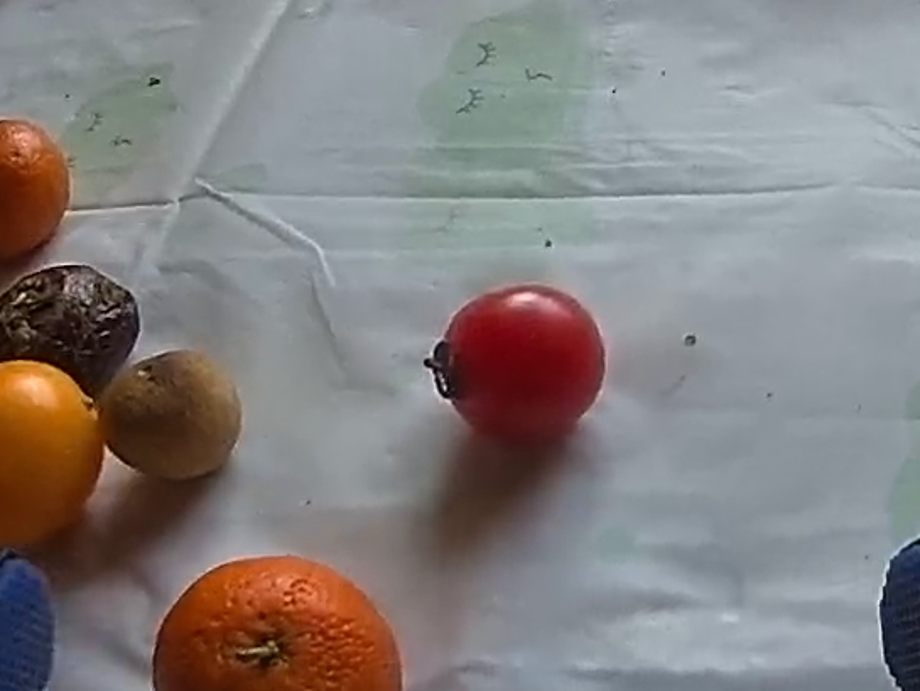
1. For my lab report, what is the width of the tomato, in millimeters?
29mm
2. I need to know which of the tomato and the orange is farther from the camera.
The tomato
